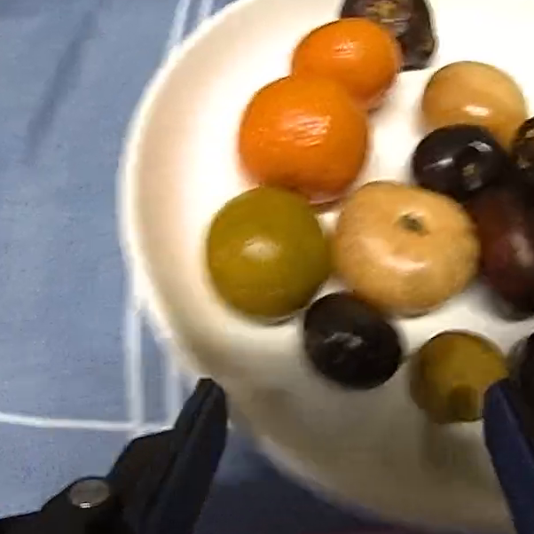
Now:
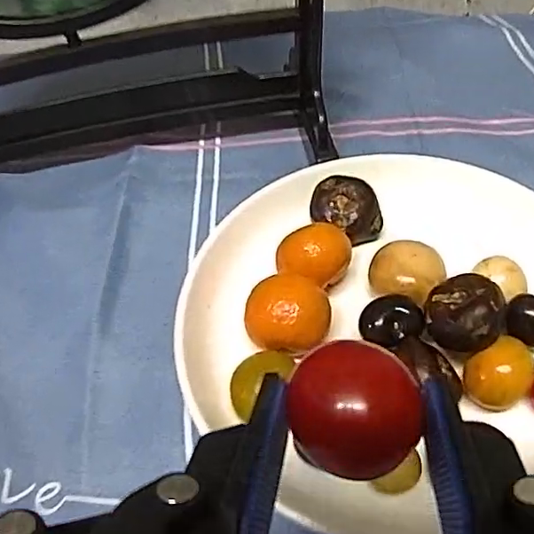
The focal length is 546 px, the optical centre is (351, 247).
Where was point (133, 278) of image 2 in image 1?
[81, 96]
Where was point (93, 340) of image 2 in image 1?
[13, 176]
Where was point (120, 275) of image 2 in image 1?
[64, 92]
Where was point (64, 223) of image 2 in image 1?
[4, 34]
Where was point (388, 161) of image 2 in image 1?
out of view
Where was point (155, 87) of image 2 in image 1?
out of view
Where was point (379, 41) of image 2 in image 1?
out of view
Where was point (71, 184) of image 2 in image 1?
out of view
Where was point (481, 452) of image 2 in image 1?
on the gripper
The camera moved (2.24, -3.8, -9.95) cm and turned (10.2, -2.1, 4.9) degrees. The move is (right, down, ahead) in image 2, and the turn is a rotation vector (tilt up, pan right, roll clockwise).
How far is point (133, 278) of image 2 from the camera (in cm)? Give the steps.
In image 1: (81, 96)
Lens distortion: too large to triangulate
Depth ~ 32.9 cm
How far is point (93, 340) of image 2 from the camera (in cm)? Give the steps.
In image 1: (13, 176)
Lens distortion: too large to triangulate
Depth ~ 29.6 cm
